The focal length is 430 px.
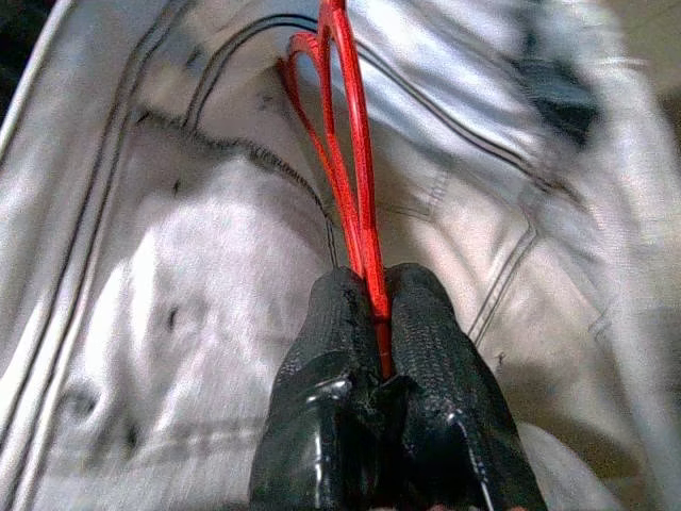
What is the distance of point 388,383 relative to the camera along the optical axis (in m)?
0.062

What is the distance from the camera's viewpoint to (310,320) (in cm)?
7.3

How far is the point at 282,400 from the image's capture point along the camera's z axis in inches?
2.47

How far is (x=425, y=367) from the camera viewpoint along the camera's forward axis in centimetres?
6.4

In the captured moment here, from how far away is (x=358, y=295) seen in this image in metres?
0.076

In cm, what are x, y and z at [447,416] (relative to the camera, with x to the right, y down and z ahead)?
(1.4, 2.2, 5.7)

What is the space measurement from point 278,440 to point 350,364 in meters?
0.014

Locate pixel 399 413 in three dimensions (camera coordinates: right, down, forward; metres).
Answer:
(0.009, 0.023, 0.062)

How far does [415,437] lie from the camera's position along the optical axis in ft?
0.198

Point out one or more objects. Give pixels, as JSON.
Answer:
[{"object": "red hanger", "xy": [358, 214]}]

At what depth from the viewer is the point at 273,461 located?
0.191 feet

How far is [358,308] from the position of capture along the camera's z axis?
0.239 ft

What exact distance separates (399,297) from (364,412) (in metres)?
0.027
